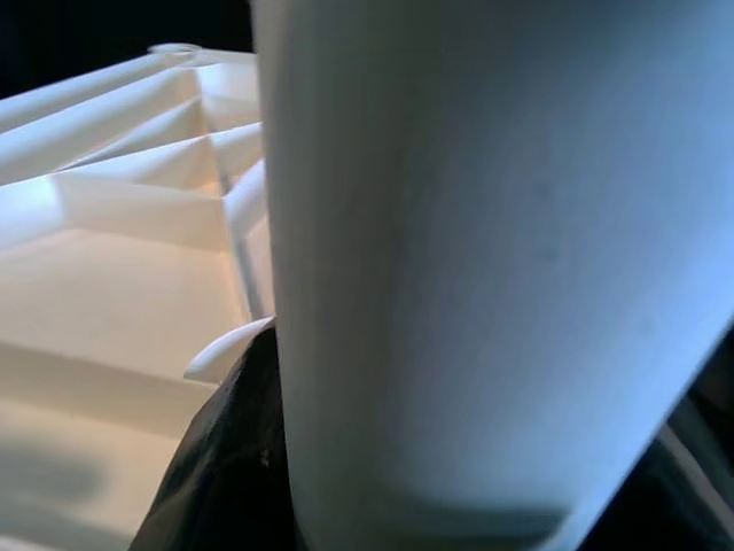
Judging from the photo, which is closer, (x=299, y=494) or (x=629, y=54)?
(x=629, y=54)

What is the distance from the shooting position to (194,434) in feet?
0.204

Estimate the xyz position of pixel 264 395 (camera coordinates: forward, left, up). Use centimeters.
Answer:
(6.4, 1.4, -1.7)

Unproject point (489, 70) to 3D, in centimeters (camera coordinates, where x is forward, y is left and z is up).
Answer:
(3.8, -1.0, 1.7)

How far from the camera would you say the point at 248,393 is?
2.51 inches

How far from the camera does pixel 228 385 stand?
66 millimetres

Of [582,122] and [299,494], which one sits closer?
[582,122]

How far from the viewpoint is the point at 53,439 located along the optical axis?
0.419 ft

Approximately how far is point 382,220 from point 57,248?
0.209 metres

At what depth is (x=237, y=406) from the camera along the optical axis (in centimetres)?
6.2

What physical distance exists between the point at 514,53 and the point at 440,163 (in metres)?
0.011

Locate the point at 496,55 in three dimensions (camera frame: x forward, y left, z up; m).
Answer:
(0.038, -0.011, 0.018)

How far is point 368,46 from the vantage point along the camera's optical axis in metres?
0.040

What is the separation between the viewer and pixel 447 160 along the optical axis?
0.041 metres

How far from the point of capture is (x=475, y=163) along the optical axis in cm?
4.1

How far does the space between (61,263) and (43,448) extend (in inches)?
3.79

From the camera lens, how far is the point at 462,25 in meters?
0.037

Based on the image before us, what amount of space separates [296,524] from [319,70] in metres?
0.056
